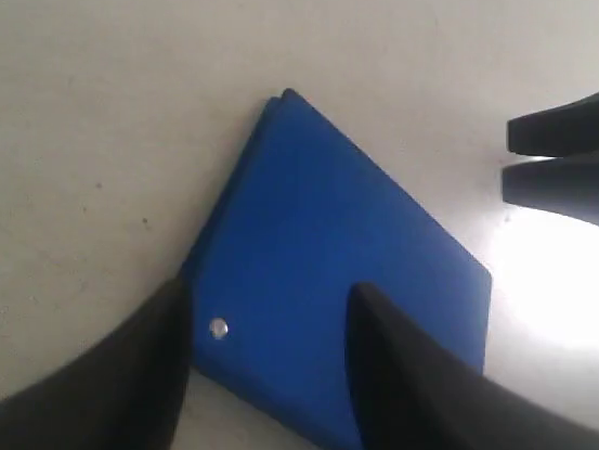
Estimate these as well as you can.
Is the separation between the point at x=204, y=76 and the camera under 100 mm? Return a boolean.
False
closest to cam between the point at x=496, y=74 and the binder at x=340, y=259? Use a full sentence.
Between the binder at x=340, y=259 and the point at x=496, y=74, the nearer to the camera turns out to be the binder at x=340, y=259.
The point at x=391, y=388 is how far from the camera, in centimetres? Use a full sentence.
In camera coordinates, the point at x=391, y=388 has a depth of 9 cm.
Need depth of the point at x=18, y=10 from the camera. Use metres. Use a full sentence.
The distance from the camera to the point at x=18, y=10 is 0.21 m.
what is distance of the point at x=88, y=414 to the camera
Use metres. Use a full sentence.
The point at x=88, y=414 appears at a camera distance of 0.06 m.
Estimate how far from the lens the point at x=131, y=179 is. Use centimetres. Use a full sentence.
The distance between the lens and the point at x=131, y=179 is 22 cm.
